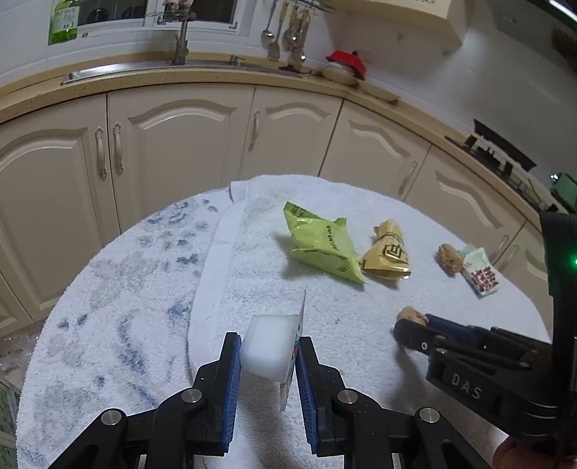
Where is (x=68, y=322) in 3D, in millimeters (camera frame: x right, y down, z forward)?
(-153, 57, 138)

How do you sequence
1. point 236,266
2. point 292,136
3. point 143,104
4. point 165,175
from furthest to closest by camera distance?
point 292,136 > point 165,175 > point 143,104 > point 236,266

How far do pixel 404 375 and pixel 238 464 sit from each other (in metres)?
0.134

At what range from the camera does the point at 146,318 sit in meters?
0.161

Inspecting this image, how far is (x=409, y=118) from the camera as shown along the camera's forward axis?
91.0 centimetres

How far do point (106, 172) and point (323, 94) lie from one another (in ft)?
2.578

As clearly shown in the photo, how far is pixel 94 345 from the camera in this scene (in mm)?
133

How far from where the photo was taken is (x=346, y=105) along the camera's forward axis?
1.029 metres

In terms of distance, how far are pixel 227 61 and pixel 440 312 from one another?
1.344 meters

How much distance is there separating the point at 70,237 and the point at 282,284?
2.373 ft

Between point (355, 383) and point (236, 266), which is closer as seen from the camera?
point (355, 383)

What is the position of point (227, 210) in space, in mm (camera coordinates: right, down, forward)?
(-62, -25, 275)

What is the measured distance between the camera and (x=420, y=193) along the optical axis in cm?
91.6

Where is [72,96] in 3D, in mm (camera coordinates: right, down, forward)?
(-470, -332, 413)

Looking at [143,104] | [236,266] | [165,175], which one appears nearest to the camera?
[236,266]

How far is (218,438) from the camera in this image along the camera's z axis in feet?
0.184

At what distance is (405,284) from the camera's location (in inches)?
10.07

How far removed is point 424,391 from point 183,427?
0.184m

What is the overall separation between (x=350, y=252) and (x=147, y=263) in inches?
6.87

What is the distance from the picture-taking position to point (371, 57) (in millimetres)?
1374

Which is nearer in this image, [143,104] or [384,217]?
[384,217]

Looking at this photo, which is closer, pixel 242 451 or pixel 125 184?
pixel 242 451

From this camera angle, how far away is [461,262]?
30.0 centimetres
